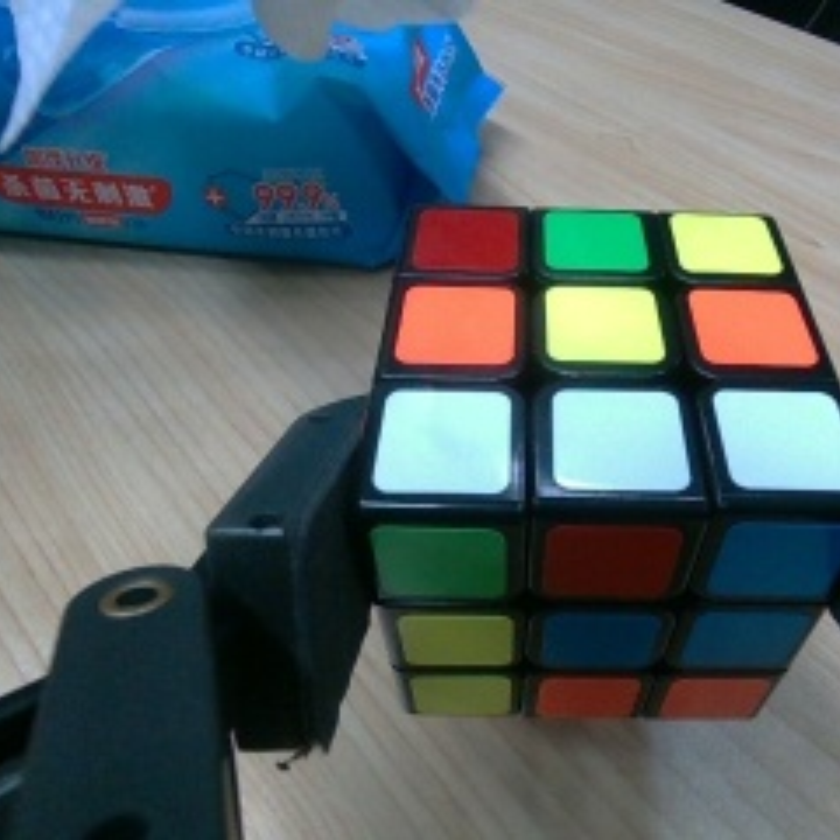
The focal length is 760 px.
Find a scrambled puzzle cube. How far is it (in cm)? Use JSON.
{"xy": [621, 495], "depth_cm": 7.1}
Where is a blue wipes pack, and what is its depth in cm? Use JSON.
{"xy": [204, 145], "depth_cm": 22.2}
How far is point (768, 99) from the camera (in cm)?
37.3
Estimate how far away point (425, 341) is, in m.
0.082
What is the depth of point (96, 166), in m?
0.228
